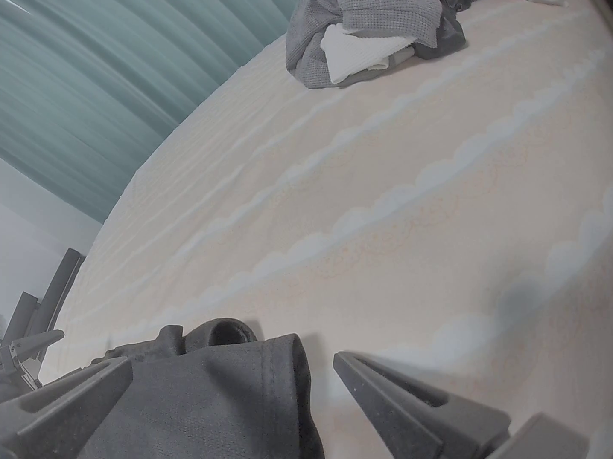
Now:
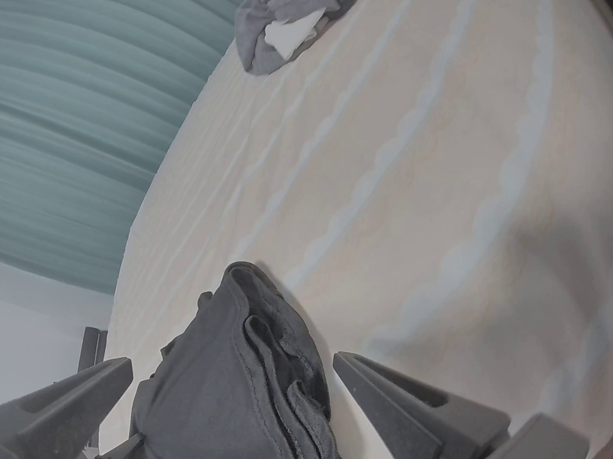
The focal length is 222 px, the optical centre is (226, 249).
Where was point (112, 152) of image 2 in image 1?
[143, 88]
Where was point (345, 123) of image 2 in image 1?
[328, 271]
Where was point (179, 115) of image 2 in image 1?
[224, 73]
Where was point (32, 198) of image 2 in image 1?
[51, 109]
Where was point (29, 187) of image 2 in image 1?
[50, 97]
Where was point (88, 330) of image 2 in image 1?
[70, 251]
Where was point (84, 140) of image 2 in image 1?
[118, 67]
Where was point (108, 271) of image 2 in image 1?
[105, 201]
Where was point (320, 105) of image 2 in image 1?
[325, 200]
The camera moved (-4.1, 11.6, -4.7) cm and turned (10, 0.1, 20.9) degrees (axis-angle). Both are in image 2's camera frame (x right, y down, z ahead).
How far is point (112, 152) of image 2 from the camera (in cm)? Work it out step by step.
Match in image 1: (143, 88)
Lens distortion: too large to triangulate
Depth by eye ≈ 142.7 cm
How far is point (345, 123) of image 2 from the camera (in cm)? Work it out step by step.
Match in image 1: (328, 271)
Lens distortion: too large to triangulate
Depth by eye ≈ 15.7 cm
